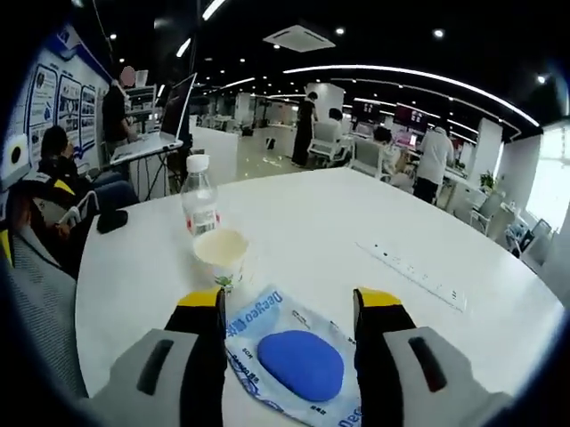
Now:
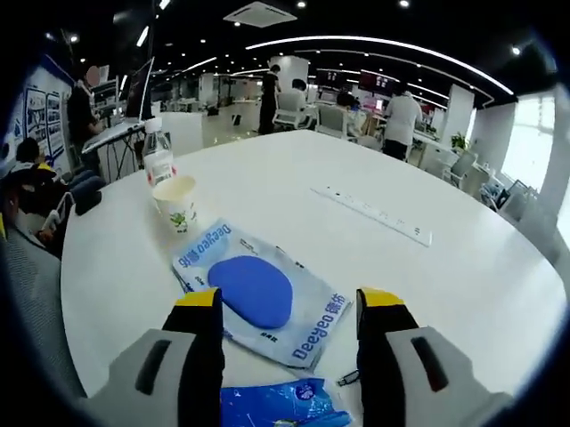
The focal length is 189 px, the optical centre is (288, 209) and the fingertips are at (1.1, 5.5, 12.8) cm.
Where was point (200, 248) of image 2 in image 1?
[248, 317]
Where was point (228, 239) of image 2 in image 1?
[279, 309]
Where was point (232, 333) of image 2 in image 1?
[283, 407]
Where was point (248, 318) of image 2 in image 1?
[298, 392]
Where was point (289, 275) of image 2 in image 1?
[341, 351]
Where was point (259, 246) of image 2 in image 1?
[312, 319]
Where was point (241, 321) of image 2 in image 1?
[292, 395]
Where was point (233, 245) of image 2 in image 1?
[285, 317]
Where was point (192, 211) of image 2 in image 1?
[240, 274]
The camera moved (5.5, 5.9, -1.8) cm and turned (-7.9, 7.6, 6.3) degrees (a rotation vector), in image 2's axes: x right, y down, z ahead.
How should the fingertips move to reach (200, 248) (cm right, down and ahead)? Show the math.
Match in image 1: (248, 317)
Lens distortion: too large to triangulate
Depth by eye ≈ 23.3 cm
Right of the camera ≈ -12.0 cm
Down from the camera ≈ 5.3 cm
Offset = (right, down, depth) - fingertips = (-12.0, 5.3, 23.3) - (1.1, 5.5, 12.8) = (-13.1, -0.2, 10.5) cm
Would closing now pinch that exact spot? no
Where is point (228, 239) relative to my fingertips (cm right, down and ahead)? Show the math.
Match in image 1: (279, 309)
Lens distortion: too large to triangulate
Depth by eye ≈ 25.7 cm
Right of the camera ≈ -8.6 cm
Down from the camera ≈ 4.3 cm
Offset = (right, down, depth) - fingertips = (-8.6, 4.3, 25.7) - (1.1, 5.5, 12.8) = (-9.7, -1.2, 12.9) cm
Would closing now pinch that exact spot? no
